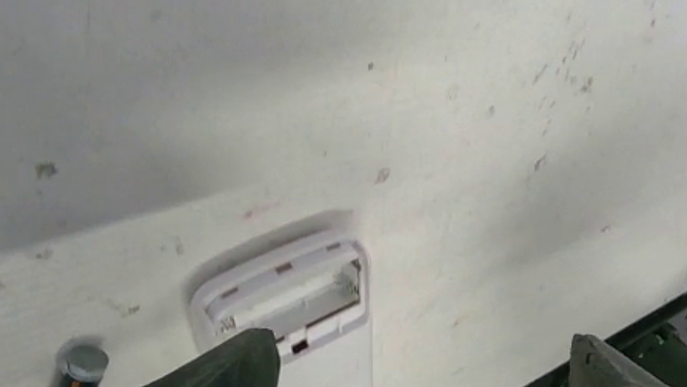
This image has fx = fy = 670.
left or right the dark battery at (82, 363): Left.
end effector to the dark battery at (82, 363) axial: 7 mm.
